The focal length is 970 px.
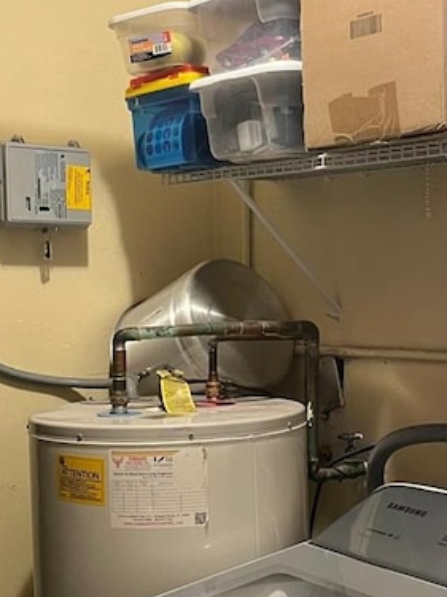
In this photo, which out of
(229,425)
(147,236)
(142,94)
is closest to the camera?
(229,425)

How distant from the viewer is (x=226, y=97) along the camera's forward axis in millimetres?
1831

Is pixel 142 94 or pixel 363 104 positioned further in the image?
pixel 142 94

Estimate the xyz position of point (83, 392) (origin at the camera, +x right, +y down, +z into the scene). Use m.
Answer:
(-0.33, 0.22, 2.27)

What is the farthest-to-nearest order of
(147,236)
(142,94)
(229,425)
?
(147,236) > (142,94) > (229,425)

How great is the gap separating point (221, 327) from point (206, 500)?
1.31 feet

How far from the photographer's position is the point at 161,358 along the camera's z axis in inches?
83.7

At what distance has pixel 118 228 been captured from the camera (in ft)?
7.68

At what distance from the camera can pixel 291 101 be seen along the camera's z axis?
1734 millimetres

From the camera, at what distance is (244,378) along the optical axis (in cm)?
212

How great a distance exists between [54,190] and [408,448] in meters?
0.94

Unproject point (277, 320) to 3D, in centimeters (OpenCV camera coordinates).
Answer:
(12, 5, 215)

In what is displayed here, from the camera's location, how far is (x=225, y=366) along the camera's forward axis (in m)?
2.11

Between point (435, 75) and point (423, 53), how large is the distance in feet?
0.13

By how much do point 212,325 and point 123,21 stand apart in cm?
63

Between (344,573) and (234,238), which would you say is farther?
(234,238)

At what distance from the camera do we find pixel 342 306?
85.0 inches

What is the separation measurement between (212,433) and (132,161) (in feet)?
3.02

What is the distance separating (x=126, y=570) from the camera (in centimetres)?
167

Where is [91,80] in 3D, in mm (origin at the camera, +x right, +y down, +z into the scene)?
(-310, -509, 2306)

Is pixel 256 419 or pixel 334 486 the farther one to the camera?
pixel 334 486

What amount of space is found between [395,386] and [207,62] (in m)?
0.76

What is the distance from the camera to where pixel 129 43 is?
6.48 feet
